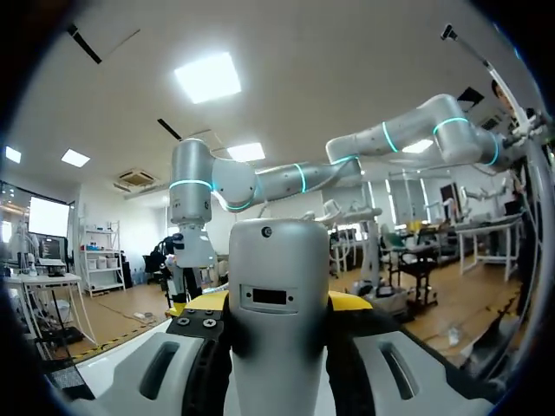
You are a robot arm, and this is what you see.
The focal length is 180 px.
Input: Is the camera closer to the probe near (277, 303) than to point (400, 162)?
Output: Yes
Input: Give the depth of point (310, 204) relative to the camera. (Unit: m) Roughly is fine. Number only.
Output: 4.8
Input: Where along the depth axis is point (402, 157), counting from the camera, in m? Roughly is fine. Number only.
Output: 3.7
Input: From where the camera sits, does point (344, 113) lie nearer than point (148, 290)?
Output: Yes
